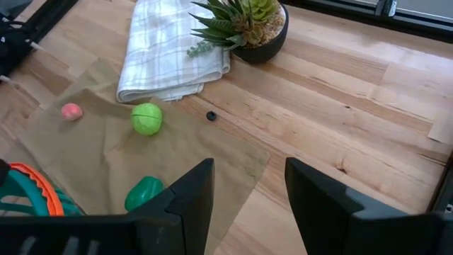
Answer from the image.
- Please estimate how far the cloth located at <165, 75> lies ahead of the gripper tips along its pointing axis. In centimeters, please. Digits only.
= 31.0
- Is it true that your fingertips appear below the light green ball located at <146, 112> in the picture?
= yes
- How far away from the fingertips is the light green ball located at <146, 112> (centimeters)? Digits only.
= 29.1
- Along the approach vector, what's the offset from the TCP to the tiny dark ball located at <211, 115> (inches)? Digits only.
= 10.0
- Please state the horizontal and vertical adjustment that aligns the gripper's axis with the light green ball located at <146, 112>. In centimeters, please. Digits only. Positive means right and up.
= (-14.2, -5.0)
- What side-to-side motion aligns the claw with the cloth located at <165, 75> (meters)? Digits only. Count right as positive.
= -0.123
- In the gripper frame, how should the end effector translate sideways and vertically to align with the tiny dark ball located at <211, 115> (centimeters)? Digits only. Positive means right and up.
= (-4.1, -5.6)
